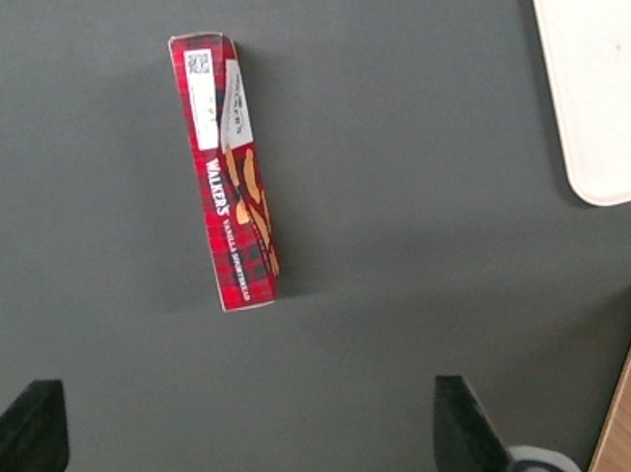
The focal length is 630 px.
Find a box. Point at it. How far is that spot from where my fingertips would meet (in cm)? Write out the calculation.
Where the fingertips would meet: pixel (244, 382), depth ≈ 16.3 cm
Box: pixel (206, 62), depth ≈ 46.3 cm
Ahead = object depth - fingertip depth = 46.3 - 16.3 = 30.0 cm
Right of the fingertips ≈ -5.0 cm
Down from the fingertips ≈ -13.9 cm
Straight-line distance = √(ahead² + right² + down²) = √(30.0² + (-5.0)² + (-13.9)²) = 33.4 cm
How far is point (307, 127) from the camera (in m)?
0.56
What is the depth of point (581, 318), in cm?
58.6
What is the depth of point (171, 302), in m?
0.59
